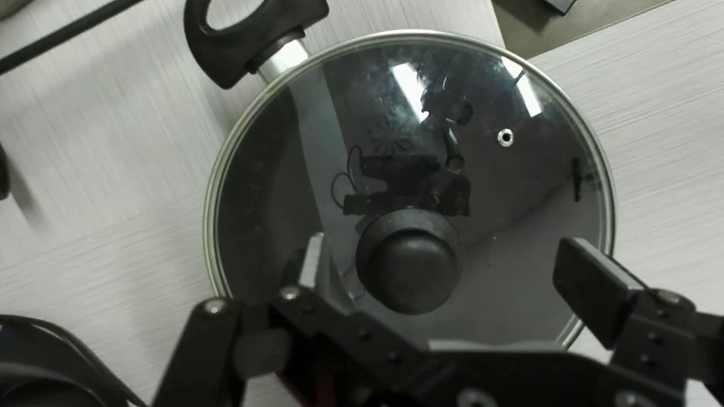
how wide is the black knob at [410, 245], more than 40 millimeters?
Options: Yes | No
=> Yes
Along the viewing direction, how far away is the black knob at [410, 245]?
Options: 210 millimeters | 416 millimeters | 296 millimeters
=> 210 millimeters
